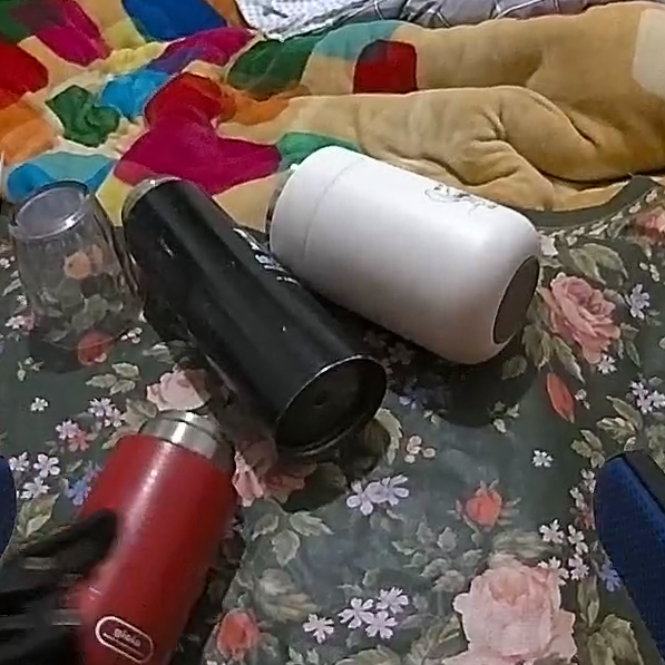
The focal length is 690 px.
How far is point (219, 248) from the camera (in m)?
0.364
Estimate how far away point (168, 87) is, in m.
0.803
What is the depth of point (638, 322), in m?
0.416
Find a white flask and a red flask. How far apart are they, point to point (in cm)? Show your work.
White flask: at (440, 265), depth ~ 31.6 cm
Red flask: at (162, 481), depth ~ 26.4 cm
Offset across the image ~ 14.9 cm
Depth offset = 31.6 - 26.4 = 5.2 cm
Distance = sqrt(offset across the image**2 + depth offset**2) = sqrt(14.9**2 + 5.2**2) = 15.8 cm
